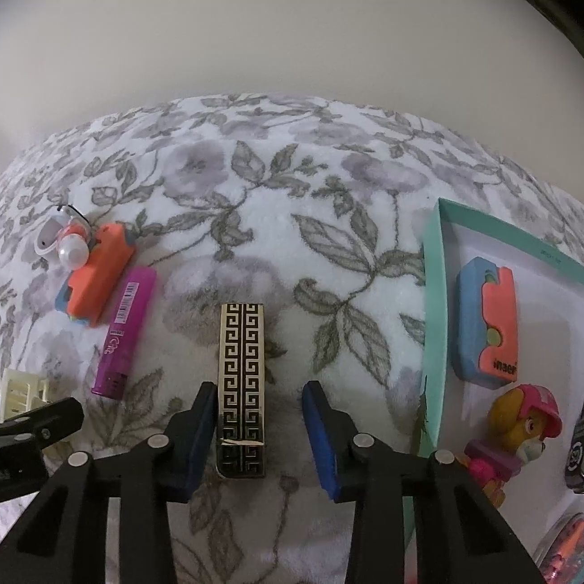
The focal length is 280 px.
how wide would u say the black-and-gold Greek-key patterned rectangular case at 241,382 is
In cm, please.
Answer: 1.9 centimetres.
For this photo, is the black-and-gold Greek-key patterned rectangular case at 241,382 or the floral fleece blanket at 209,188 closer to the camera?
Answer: The black-and-gold Greek-key patterned rectangular case.
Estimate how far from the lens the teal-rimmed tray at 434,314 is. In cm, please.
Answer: 11.6 centimetres.
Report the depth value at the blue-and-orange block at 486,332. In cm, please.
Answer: 10.3 centimetres.
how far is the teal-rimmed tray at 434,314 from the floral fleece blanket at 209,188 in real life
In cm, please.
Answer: 17.8 centimetres.
